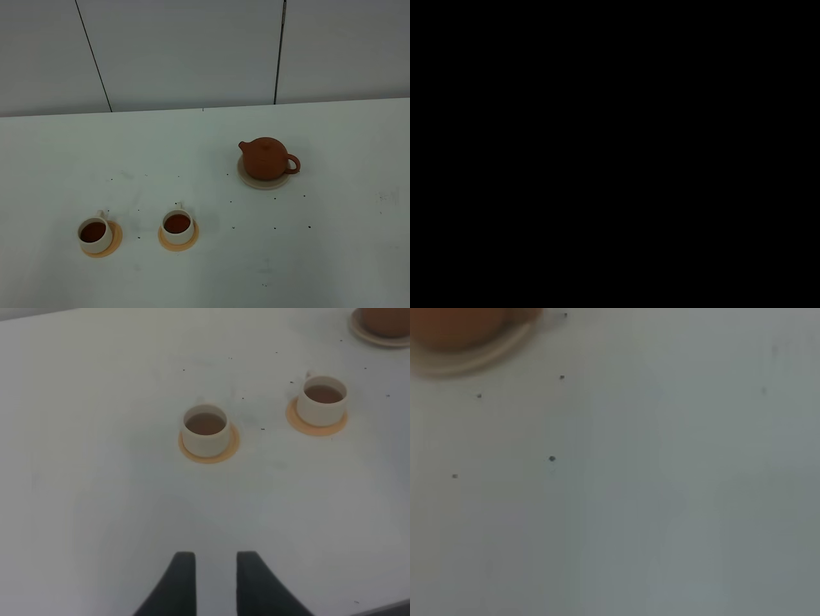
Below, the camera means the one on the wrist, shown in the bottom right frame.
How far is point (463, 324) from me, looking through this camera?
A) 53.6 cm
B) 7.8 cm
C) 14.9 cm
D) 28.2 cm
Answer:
A)
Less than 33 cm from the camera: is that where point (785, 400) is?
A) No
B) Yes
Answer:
A)
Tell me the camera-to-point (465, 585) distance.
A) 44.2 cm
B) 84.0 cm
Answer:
A)
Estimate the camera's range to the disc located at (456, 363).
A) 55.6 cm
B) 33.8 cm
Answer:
A)
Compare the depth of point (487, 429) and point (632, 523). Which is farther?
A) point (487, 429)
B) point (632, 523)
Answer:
A)
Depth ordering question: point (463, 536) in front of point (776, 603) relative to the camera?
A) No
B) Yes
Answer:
A)
